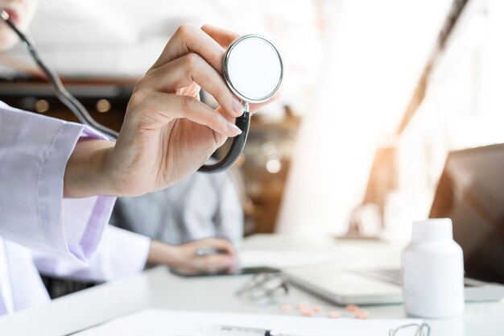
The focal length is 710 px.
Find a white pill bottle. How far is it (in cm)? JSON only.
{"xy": [433, 271], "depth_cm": 70.8}
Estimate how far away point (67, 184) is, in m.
0.754
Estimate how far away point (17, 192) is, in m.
0.749
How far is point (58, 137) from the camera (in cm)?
74.8
